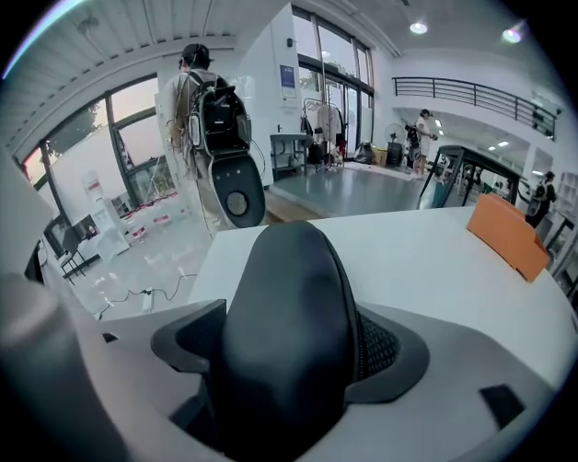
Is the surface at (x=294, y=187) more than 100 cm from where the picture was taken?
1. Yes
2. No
1
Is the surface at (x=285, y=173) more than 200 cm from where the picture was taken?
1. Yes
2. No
1
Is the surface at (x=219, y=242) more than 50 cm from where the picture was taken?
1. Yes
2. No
2
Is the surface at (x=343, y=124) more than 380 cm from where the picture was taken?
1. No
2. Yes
1
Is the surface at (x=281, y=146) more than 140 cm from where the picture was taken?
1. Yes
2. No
1
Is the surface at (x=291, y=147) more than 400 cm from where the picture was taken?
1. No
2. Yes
1
